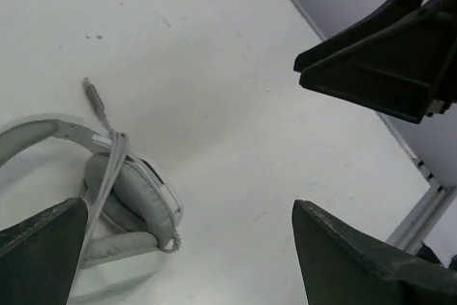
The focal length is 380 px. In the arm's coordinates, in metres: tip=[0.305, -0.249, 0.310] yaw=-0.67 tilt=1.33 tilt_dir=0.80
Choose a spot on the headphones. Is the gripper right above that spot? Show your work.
Headphones: pixel (44, 197)
Where the gripper would land: (97, 276)
Offset right in the picture ≈ -0.054 m
Offset up in the picture ≈ 0.092 m
Picture right, in the arm's axes = (cos(yaw), sin(yaw)) = (cos(-0.67), sin(-0.67)) = (0.784, -0.621)
Picture up, in the arm's axes = (-sin(yaw), cos(yaw)) = (0.621, 0.784)
Move = offset right * picture right + offset up * picture up = -0.054 * (0.784, -0.621) + 0.092 * (0.621, 0.784) = (0.015, 0.106) m
Target = tip + move = (0.305, -0.249) + (0.015, 0.106) = (0.320, -0.143) m
Distance to move = sqrt(0.015^2 + 0.106^2) = 0.107 m
Lined up (within 0.02 m)? 0.107 >= 0.02, so no
